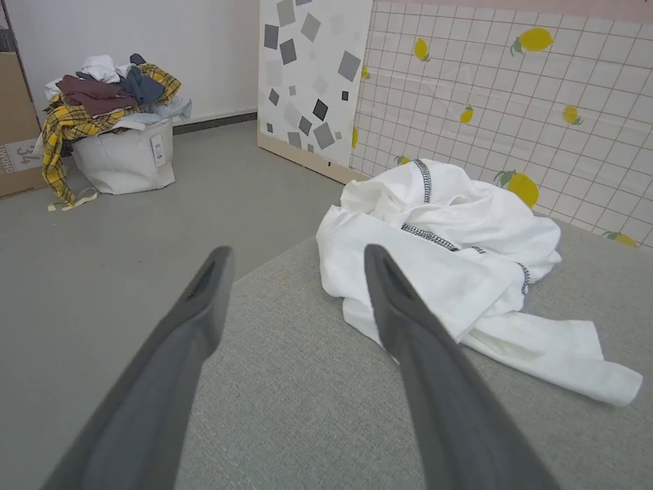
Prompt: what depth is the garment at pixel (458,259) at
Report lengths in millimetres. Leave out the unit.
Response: 269

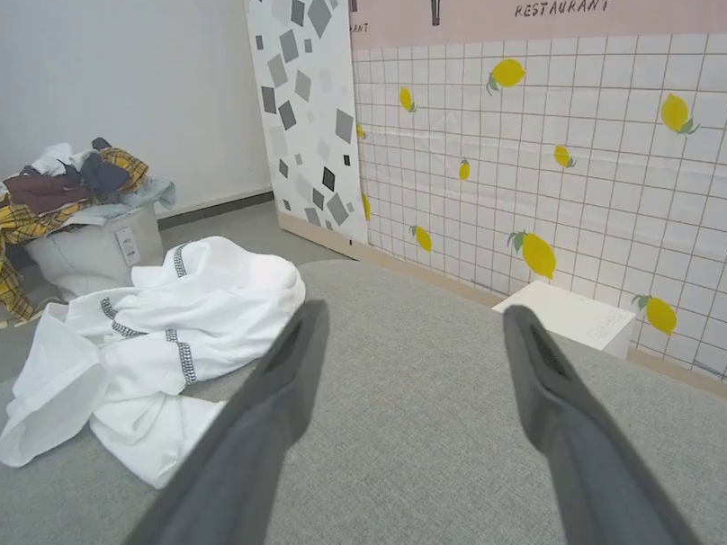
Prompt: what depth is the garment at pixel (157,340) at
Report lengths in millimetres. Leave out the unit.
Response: 356

